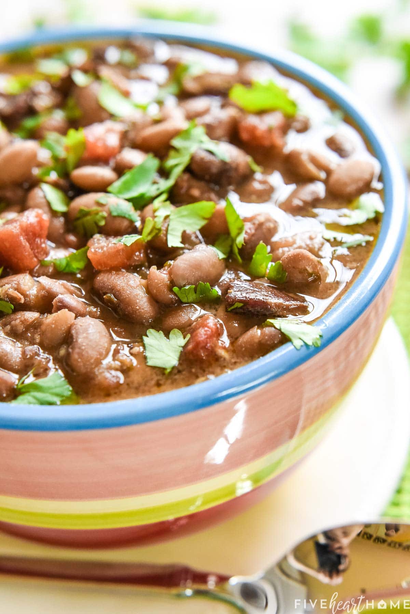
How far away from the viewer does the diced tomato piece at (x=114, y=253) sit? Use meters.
roughly 0.264 meters

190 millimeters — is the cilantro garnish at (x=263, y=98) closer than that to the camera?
no

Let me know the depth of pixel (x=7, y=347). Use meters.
roughly 0.248 meters

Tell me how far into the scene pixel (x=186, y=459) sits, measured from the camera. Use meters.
roughly 0.239 meters

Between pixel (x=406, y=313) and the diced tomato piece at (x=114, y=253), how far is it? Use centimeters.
roughly 12.8 centimeters

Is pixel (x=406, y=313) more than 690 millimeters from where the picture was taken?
no

